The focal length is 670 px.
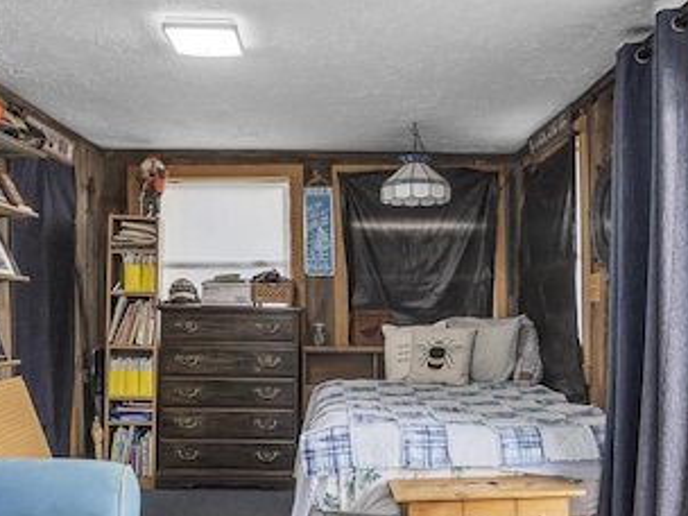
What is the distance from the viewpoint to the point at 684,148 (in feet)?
7.02

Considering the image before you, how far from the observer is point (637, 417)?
7.54ft

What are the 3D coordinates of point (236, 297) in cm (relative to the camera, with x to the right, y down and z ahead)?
(-70, 27, 445)

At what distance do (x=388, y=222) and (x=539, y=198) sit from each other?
108 cm

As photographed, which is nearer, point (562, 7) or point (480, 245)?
point (562, 7)

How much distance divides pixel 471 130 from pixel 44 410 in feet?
9.60

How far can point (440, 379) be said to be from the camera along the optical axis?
3859mm

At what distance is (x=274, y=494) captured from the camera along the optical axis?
157 inches

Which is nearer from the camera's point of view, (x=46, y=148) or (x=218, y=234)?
(x=46, y=148)

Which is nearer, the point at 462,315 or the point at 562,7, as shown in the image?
the point at 562,7

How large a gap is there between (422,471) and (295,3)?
1743mm

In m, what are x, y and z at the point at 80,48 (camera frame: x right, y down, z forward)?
(-1.07, -0.84, 2.90)

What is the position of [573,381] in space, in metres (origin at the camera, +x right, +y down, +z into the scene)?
(1.19, 0.64, 3.36)

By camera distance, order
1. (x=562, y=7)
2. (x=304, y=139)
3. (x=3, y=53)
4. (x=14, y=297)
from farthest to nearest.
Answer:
1. (x=304, y=139)
2. (x=14, y=297)
3. (x=3, y=53)
4. (x=562, y=7)

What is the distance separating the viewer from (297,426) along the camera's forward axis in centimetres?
421

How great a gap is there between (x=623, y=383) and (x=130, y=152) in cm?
370

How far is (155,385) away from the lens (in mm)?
4240

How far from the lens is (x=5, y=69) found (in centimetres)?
318

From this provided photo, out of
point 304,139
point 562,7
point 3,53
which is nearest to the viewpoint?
point 562,7

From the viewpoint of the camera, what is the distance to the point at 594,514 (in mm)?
2458

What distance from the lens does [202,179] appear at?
15.5 feet

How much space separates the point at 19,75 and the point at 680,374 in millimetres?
3083

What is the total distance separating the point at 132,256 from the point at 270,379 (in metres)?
1.17
